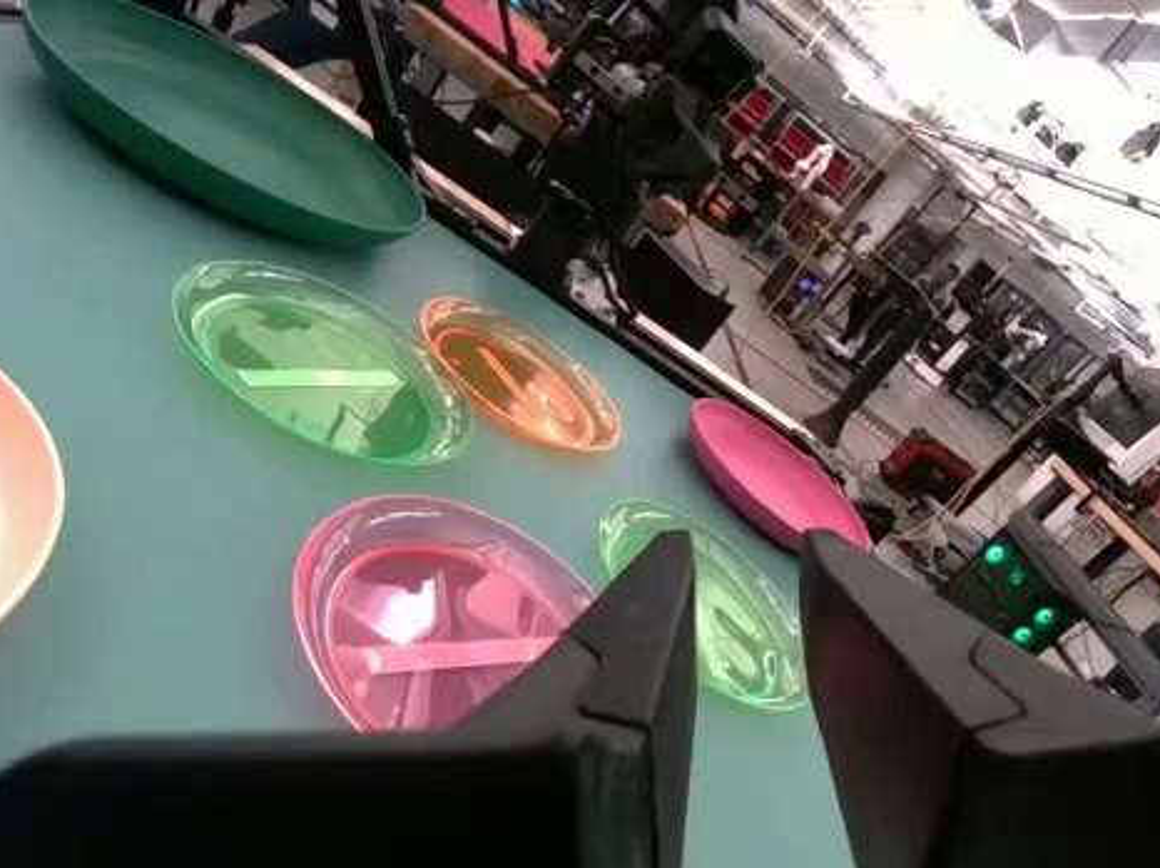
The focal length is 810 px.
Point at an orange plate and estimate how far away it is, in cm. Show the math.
Position in the image: (533, 389)
Edges: (425, 306), (608, 448)
Apparent size = √((608 - 425)² + (448 - 306)²) = 232 px
True size ≈ 16.0 cm
Depth = focal length × true size / apparent size = 810 × 16.0 / 232 = 55.9 cm
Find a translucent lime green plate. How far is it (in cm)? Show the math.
Position in the image: (307, 351)
Edges: (184, 277), (462, 451)
Apparent size = √((462 - 184)² + (451 - 277)²) = 328 px
True size ≈ 16.4 cm
Depth = focal length × true size / apparent size = 810 × 16.4 / 328 = 40.5 cm
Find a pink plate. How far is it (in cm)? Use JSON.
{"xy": [760, 496], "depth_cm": 67.9}
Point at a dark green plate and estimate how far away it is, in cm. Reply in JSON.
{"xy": [190, 108], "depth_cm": 56.9}
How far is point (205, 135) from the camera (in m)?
0.557
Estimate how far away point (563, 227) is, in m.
0.729
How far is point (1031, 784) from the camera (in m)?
0.054
